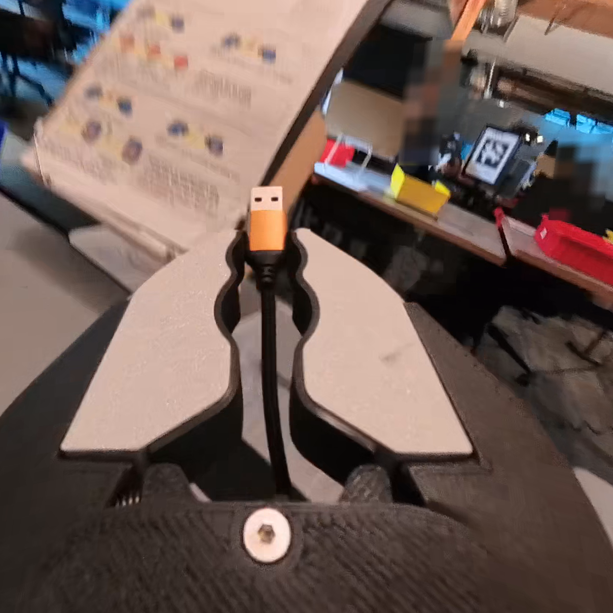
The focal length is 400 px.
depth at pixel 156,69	0.434 m
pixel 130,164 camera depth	0.424 m
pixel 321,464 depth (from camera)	0.080 m
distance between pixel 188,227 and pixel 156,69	0.210 m
